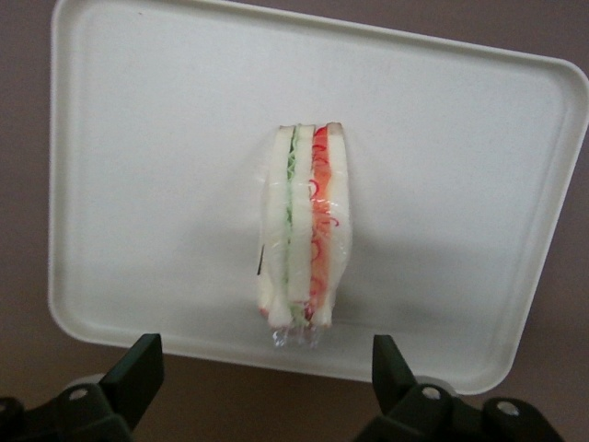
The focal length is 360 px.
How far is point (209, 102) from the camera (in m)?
0.260
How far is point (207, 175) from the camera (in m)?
0.271
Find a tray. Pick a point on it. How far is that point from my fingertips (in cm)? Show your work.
Where the fingertips would meet: at (270, 340), depth: about 16.3 cm
Tray: at (172, 92), depth: about 25.9 cm
Ahead = object depth - fingertip depth = 25.9 - 16.3 = 9.6 cm
Right of the fingertips: about -7.9 cm
Down from the fingertips: about -14.9 cm
Straight-line distance = sqrt(ahead^2 + right^2 + down^2) = sqrt(9.6^2 + (-7.9)^2 + (-14.9)^2) = 19.4 cm
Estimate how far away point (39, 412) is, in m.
0.104
